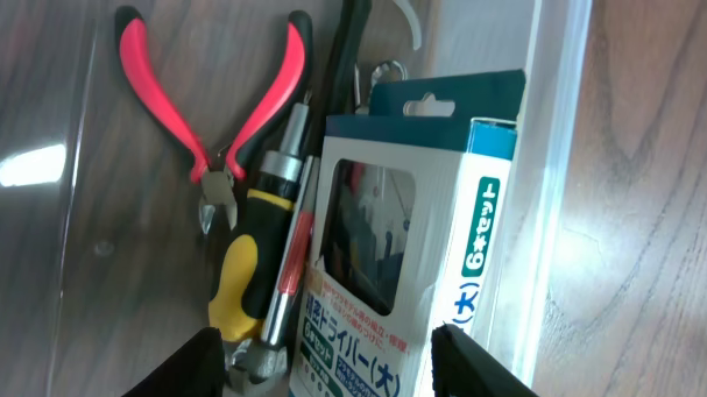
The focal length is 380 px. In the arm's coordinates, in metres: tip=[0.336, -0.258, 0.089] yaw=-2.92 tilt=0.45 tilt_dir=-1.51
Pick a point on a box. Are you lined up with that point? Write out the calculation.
Box: pixel (398, 297)
Going straight down, the gripper lands at: (326, 274)
Offset right in the image ≈ 0.018 m
Offset up in the image ≈ 0.008 m (as if seen from straight overhead; perspective puts the point's pixel below the landing spot)
Image right, in the arm's axes = (cos(yaw), sin(yaw)) = (cos(-2.92), sin(-2.92)) = (-0.976, -0.220)
Image up, in the arm's axes = (-sin(yaw), cos(yaw)) = (0.220, -0.976)
Move = offset right × image right + offset up × image up = 0.018 × (-0.976, -0.220) + 0.008 × (0.220, -0.976) = (-0.016, -0.012) m
Goal = tip + move = (0.336, -0.258) + (-0.016, -0.012) = (0.320, -0.270) m
Length of the move = √((-0.016)² + (-0.012)²) = 0.02000 m
Lined up (within 0.02 m)? 0.02000 ≥ 0.02, so no
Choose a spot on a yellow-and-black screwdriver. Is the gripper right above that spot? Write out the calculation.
Yellow-and-black screwdriver: pixel (251, 263)
Going straight down, the gripper lands at: (326, 274)
Offset right in the image ≈ -0.031 m
Offset up in the image ≈ 0.012 m
Image right, in the arm's axes = (cos(yaw), sin(yaw)) = (cos(-2.92), sin(-2.92)) = (-0.976, -0.220)
Image up, in the arm's axes = (-sin(yaw), cos(yaw)) = (0.220, -0.976)
Move = offset right × image right + offset up × image up = -0.031 × (-0.976, -0.220) + 0.012 × (0.220, -0.976) = (0.033, -0.005) m
Goal = tip + move = (0.336, -0.258) + (0.033, -0.005) = (0.369, -0.263) m
Length of the move = √(0.033² + (-0.005)²) = 0.033 m
Lined up (within 0.02 m)? 0.033 ≥ 0.02, so no
